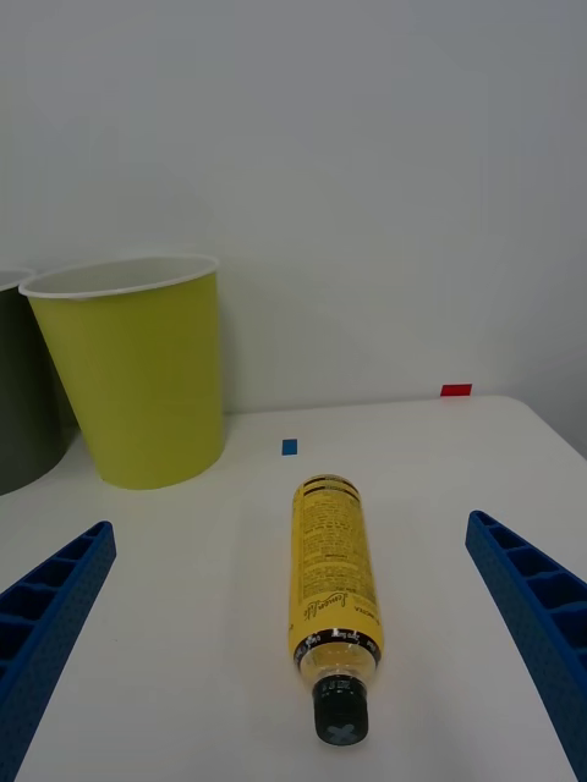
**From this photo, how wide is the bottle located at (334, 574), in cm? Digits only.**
6.0

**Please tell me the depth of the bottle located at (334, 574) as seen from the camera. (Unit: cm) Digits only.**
32.8

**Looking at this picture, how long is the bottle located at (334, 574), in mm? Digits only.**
204

